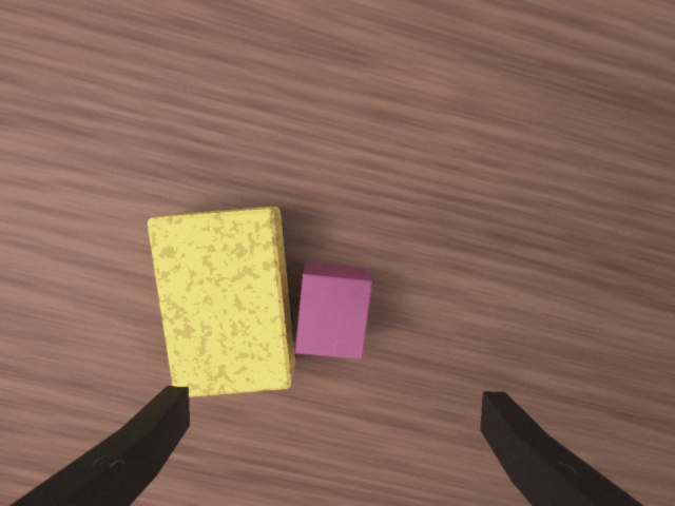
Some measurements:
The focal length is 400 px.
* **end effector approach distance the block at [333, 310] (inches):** 3.3
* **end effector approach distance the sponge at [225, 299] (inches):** 3.1
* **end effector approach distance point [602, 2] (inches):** 4.7
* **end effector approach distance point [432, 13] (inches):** 4.6
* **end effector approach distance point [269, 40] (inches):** 4.5
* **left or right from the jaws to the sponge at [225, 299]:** left
